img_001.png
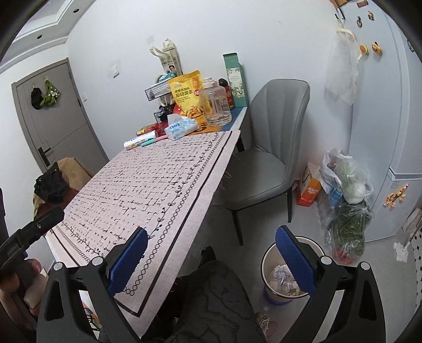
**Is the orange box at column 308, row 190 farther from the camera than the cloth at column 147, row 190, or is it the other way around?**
The orange box.

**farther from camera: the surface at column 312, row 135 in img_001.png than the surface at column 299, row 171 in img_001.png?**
No.

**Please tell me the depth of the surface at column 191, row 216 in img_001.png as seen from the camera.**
12.8 inches.

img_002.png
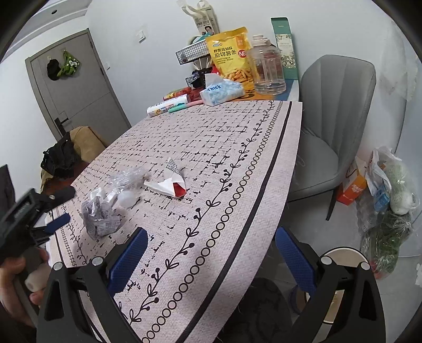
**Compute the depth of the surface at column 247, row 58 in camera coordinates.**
20.1 inches.

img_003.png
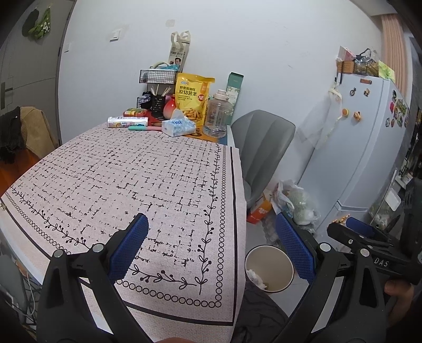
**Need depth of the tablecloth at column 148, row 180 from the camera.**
15.7 inches.

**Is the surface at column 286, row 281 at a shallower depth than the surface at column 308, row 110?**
Yes.

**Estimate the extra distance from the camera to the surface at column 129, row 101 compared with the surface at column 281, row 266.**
19.2 inches.

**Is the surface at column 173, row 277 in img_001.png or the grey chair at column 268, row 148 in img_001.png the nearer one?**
The surface at column 173, row 277 in img_001.png.

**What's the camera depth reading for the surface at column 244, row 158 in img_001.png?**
39.1 inches.

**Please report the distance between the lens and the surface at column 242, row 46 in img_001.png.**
28.4 inches.

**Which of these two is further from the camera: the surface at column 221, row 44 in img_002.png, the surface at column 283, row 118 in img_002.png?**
The surface at column 221, row 44 in img_002.png.

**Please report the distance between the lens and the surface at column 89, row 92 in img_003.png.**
41.8 inches.

